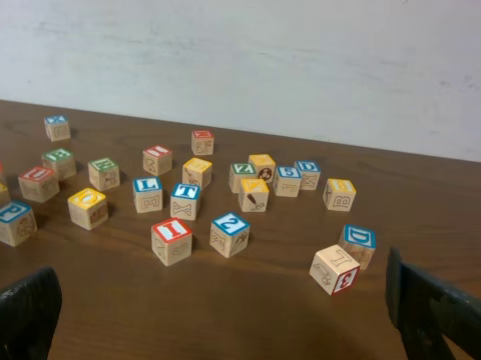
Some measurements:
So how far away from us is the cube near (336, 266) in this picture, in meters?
roughly 0.297 meters
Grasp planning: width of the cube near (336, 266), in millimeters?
roughly 45 millimeters
